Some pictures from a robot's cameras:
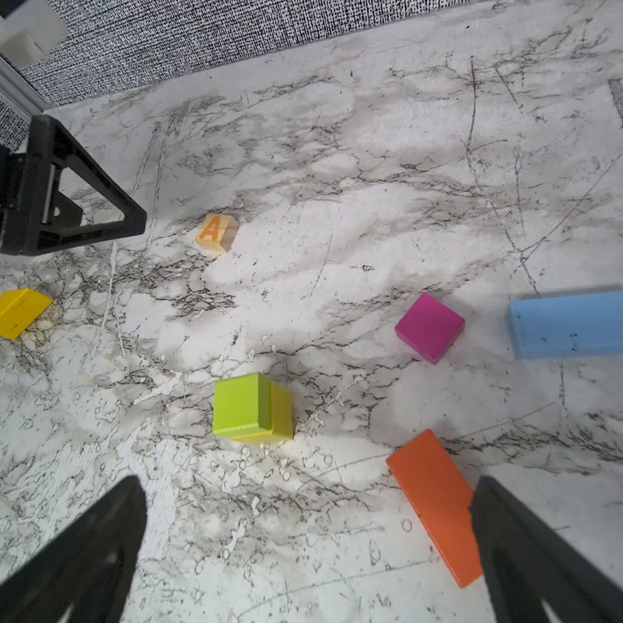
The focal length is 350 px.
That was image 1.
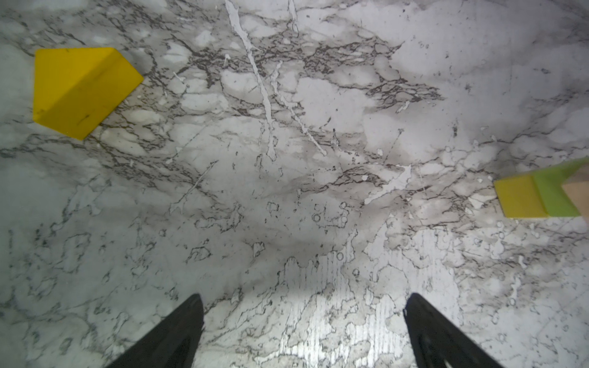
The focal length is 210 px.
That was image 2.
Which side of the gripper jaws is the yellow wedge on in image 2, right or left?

Left

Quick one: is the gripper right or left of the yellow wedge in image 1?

Right

